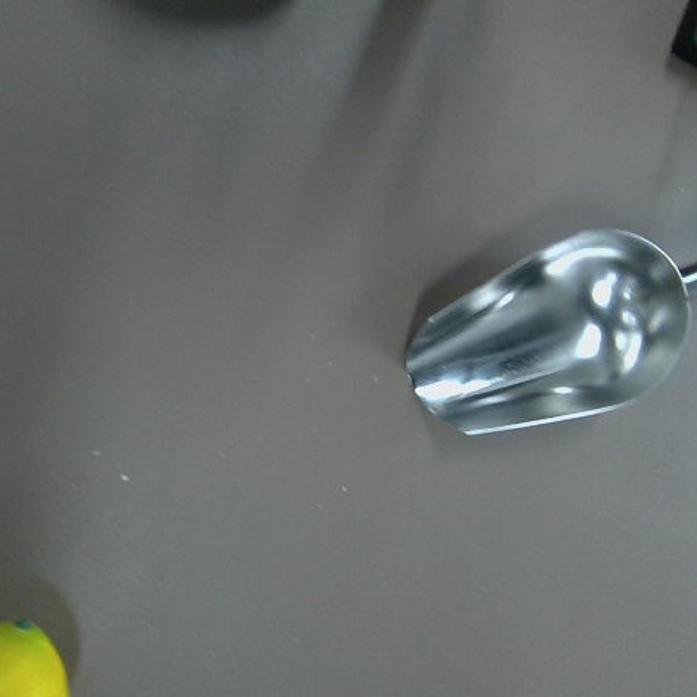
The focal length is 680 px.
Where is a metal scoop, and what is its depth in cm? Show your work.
Location: (567, 335)
Endpoints: (557, 244), (634, 399)
Span in the image = √((634 − 557)² + (399 − 244)²) = 173 px
Real span ≈ 9.6 cm
Distance from the camera = focal length × real span ÷ span in the image = 680 × 9.6 ÷ 173 = 37.7 cm
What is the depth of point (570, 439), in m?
0.41
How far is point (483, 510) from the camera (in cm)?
39.6
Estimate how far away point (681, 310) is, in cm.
36.5
